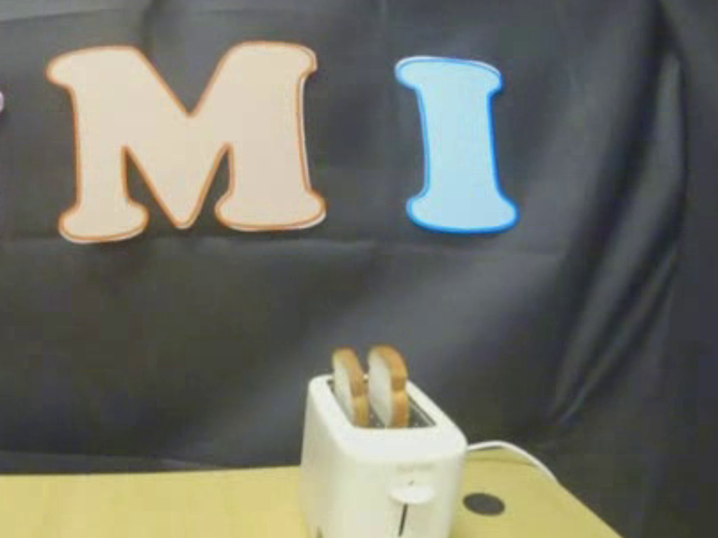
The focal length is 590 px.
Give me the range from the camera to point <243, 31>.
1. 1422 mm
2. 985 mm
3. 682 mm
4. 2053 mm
3.
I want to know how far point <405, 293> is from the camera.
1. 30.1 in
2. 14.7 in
1.
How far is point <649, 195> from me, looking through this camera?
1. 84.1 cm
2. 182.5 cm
1.
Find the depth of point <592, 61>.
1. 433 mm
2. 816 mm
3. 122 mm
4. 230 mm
2.
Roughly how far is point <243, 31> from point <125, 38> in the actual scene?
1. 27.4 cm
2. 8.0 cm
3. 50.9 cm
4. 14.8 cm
4.
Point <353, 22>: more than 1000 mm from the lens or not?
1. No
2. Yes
1.
